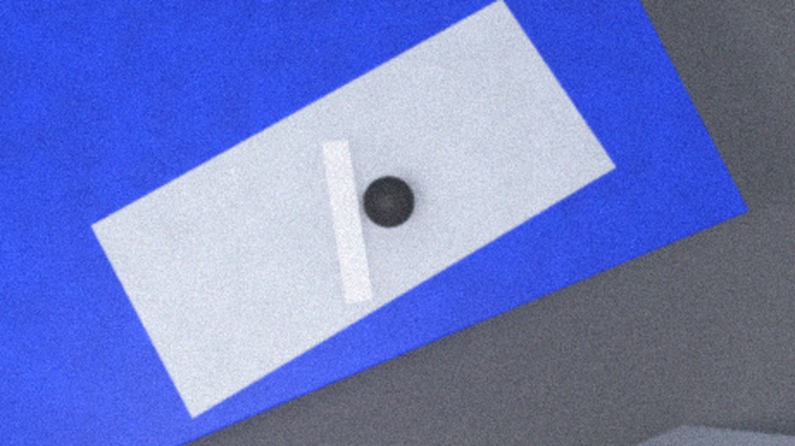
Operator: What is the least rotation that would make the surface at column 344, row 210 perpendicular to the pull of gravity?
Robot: approximately 0°
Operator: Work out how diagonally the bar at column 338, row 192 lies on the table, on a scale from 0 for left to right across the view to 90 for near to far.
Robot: approximately 81°
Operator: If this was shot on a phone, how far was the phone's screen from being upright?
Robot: approximately 79°
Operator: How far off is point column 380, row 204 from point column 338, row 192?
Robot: approximately 3 inches
